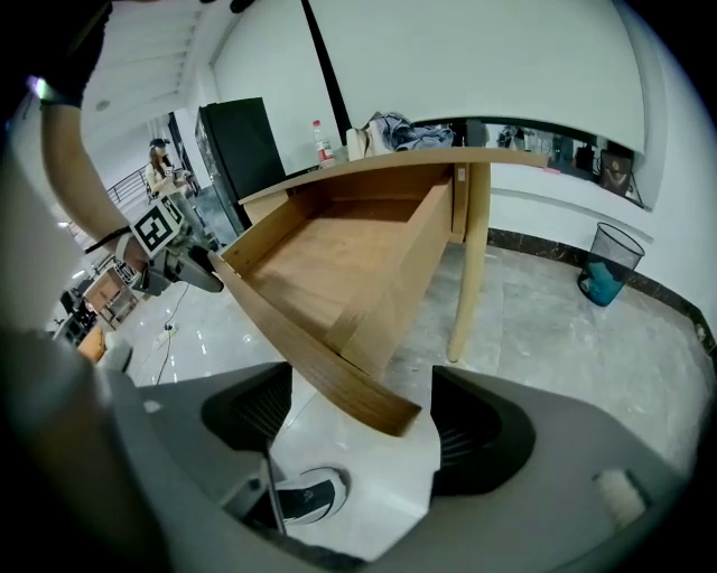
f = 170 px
Where along the depth axis is pixel <489, 366>, counting from the camera in mm? Digits only.
350

So how far away from us is pixel <266, 196> in this picture in mm? Digits only.
433

Which is at a greater distance from the camera, pixel <314, 435> or pixel <499, 285>?
pixel <499, 285>

Let me know whether pixel <294, 137> is farther from the camera than 500 mm.
yes

Pixel <221, 338> or pixel <459, 204>: which one is farther away from the camera?
pixel <221, 338>

What's the spatial distance between pixel <499, 285> and pixel <459, 204> in mm? Digits only.
525

I need the actual distance from pixel <489, 366> to pixel <314, 435>, not the on-screen one. Report lengths in mm. Digits only.
470

